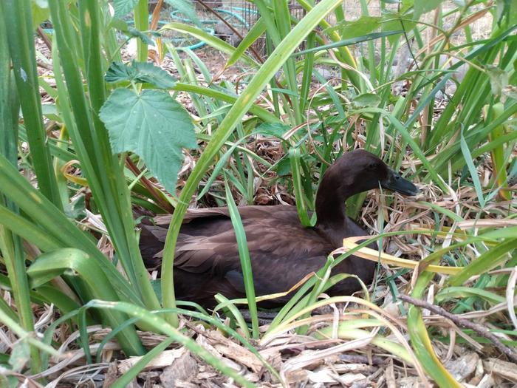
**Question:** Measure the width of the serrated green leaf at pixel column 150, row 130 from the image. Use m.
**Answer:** 0.102

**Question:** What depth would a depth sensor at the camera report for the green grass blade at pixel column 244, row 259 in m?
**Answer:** 0.939

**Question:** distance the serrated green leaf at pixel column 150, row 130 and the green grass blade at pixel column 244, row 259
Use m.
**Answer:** 0.234

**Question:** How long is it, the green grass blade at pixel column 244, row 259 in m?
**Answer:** 0.200

